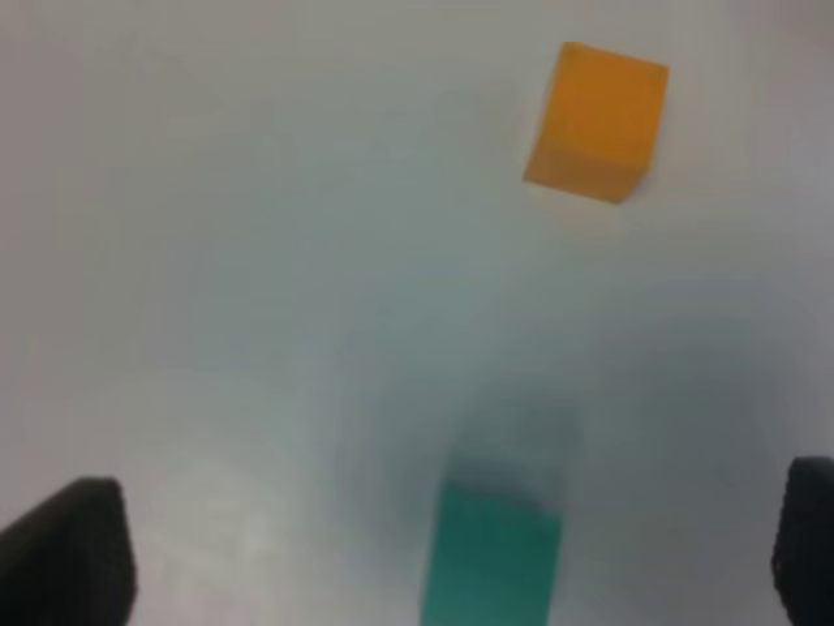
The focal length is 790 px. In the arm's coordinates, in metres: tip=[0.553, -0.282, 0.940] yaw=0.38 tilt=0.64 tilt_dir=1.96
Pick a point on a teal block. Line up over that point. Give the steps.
Teal block: at (495, 554)
Spot straight below the gripper: (413, 510)
Error right in the picture ≈ 0.027 m
Error up in the picture ≈ -0.014 m
Picture right, in the arm's axes = (cos(yaw), sin(yaw)) = (cos(0.38), sin(0.38)) = (0.929, 0.371)
Picture up, in the arm's axes = (-sin(yaw), cos(yaw)) = (-0.371, 0.929)
Move = error right · picture right + error up · picture up = 0.027 · (0.929, 0.371) + (-0.014) · (-0.371, 0.929) = (0.030, -0.003) m
New position = tip + move = (0.553, -0.282) + (0.030, -0.003) = (0.583, -0.285) m
Distance to move = √(0.030² + (-0.003)²) = 0.030 m
Lined up before moving (within 0.02 m)? 0.030 ≥ 0.02, so no
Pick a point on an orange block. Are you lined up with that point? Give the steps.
Orange block: at (600, 120)
Spot straight below the gripper: (413, 510)
Error right in the picture ≈ 0.066 m
Error up in the picture ≈ 0.135 m
Picture right, in the arm's axes = (cos(yaw), sin(yaw)) = (cos(0.38), sin(0.38)) = (0.929, 0.371)
Picture up, in the arm's axes = (-sin(yaw), cos(yaw)) = (-0.371, 0.929)
Move = error right · picture right + error up · picture up = 0.066 · (0.929, 0.371) + 0.135 · (-0.371, 0.929) = (0.011, 0.150) m
New position = tip + move = (0.553, -0.282) + (0.011, 0.150) = (0.564, -0.132) m
Distance to move = √(0.011² + 0.150²) = 0.150 m
Lined up (within 0.02 m)? 0.150 ≥ 0.02, so no
